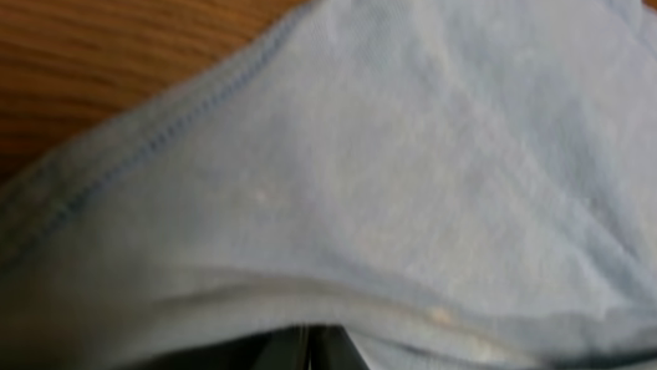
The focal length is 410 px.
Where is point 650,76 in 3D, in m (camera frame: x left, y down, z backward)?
(-0.146, -0.049, -0.187)

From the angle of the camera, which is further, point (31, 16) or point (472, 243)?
point (472, 243)

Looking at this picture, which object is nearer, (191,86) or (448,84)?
(191,86)

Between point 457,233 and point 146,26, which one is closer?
point 146,26

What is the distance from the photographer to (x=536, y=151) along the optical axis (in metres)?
0.150

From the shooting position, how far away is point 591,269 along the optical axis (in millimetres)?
155

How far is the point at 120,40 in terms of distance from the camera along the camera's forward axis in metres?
0.089

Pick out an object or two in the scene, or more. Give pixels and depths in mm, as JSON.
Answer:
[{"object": "blue fabric", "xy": [412, 172], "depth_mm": 125}]

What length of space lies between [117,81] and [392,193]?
0.258 ft

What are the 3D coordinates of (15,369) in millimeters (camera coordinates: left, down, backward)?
(63, 37, -79)

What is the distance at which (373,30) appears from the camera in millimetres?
120

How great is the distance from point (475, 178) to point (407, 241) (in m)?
0.034

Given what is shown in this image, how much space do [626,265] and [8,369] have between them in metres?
0.199

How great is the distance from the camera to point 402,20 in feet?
0.403

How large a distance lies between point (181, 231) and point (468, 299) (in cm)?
9.2

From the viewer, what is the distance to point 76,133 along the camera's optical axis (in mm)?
85

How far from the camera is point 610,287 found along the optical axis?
0.159 metres

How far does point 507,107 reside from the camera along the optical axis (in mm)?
145
